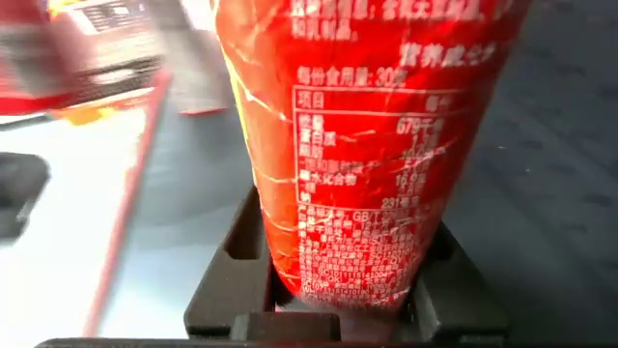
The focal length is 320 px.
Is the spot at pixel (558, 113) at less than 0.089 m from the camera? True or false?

false

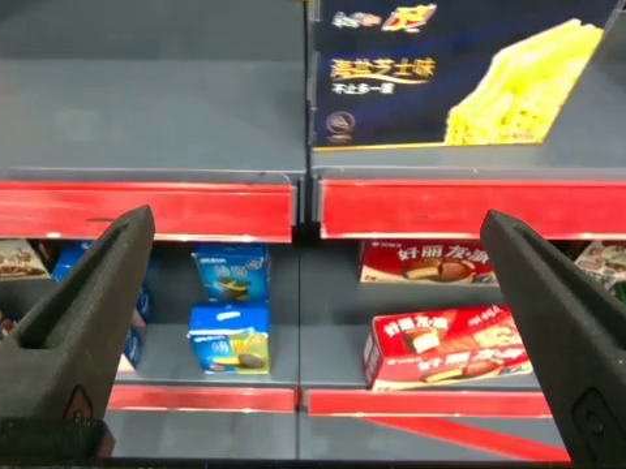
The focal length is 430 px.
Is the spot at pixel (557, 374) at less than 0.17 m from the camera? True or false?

true

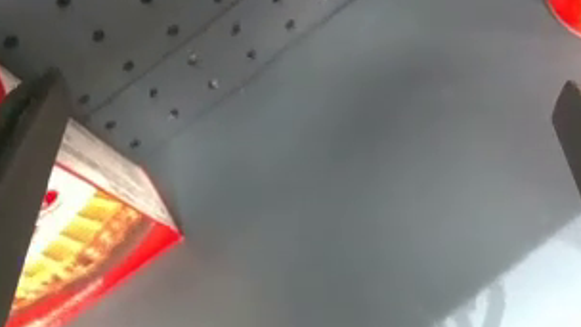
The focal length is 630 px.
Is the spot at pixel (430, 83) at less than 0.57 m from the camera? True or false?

true

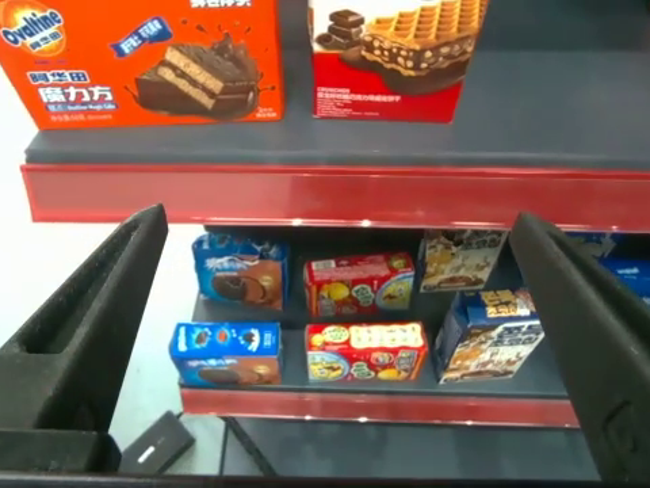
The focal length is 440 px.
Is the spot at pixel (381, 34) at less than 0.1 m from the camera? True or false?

false

